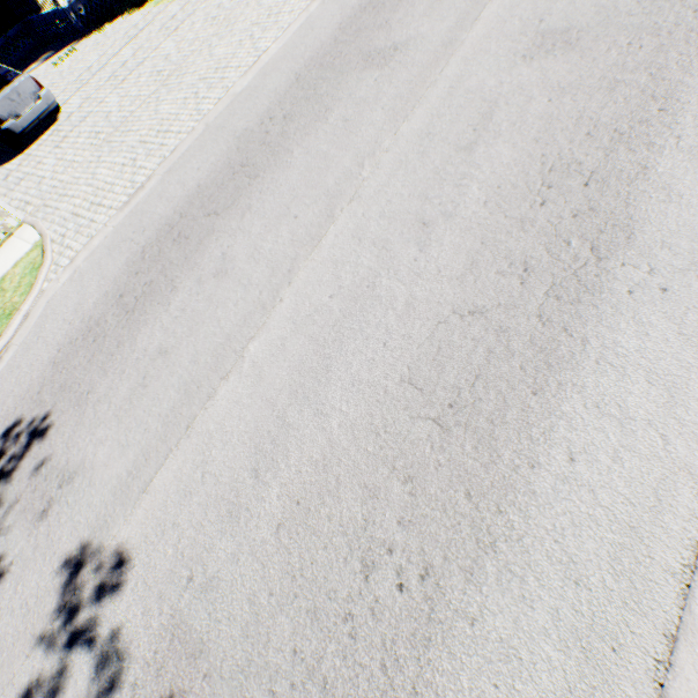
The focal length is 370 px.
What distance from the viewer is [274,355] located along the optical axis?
4008 mm

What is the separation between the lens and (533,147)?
417cm

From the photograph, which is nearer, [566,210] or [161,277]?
[566,210]

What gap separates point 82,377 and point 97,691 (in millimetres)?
3515

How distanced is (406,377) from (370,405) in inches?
16.2

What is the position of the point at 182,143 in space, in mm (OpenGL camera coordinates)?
(-3315, 4072, -7490)

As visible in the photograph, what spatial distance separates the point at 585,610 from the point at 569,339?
1.90 meters

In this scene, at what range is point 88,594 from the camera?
3397 millimetres

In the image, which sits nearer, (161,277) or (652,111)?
(652,111)

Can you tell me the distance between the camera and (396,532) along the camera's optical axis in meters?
2.76

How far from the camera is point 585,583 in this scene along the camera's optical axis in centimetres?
226

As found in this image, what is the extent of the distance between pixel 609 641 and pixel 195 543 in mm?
3112

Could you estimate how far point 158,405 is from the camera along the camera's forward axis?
4.25 meters

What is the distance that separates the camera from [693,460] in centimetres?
237

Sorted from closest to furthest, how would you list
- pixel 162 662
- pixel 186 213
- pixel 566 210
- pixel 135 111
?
pixel 162 662
pixel 566 210
pixel 186 213
pixel 135 111

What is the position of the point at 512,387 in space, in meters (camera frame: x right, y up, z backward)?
(1.33, -0.32, -2.98)

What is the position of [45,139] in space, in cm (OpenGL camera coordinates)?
(-893, 617, -1114)

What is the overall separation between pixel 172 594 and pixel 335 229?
4.13 meters

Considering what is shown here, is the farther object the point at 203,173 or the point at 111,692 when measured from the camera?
the point at 203,173

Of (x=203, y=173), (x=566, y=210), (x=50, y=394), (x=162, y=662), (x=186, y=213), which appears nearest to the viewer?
(x=162, y=662)

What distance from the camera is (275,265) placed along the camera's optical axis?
472 centimetres

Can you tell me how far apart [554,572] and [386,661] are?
125 cm

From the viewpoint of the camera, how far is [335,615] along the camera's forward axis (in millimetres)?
2635
